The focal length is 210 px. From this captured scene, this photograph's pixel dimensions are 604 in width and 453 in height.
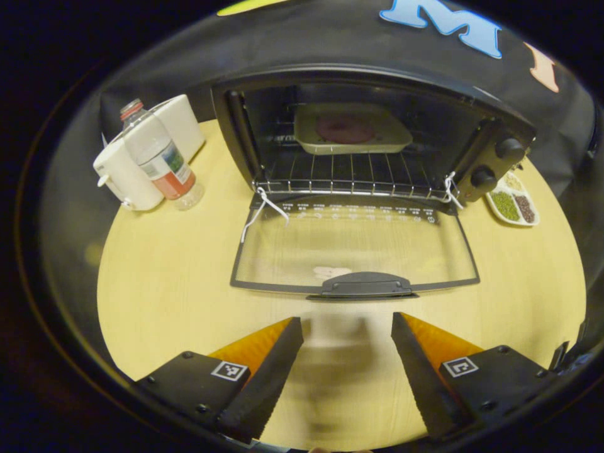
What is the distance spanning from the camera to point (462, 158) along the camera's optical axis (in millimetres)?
159

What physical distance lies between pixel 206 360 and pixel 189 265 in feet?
0.68

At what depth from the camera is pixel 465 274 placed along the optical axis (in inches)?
7.14

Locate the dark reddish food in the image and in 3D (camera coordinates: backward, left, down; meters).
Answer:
[345,128], at (-0.254, -0.055, -0.161)

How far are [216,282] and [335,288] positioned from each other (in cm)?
15.3

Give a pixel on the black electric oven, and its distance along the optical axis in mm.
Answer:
(372, 135), 241 mm

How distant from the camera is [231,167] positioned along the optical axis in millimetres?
343

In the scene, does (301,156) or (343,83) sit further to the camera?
(301,156)

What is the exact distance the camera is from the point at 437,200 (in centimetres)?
21.2

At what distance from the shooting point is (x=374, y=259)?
0.707 ft

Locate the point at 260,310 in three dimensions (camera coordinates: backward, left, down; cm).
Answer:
(-20.4, 5.1, 10.5)

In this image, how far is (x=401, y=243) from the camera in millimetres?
221

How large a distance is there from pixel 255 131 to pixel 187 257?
20.7cm

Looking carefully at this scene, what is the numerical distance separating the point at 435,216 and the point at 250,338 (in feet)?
0.88

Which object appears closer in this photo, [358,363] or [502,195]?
[358,363]

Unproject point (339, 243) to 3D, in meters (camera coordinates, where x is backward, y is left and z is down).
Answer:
(-0.233, -0.044, 0.022)

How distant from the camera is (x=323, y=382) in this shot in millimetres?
151

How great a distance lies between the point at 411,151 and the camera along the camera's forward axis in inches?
10.13

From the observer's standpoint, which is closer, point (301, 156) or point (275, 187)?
point (275, 187)
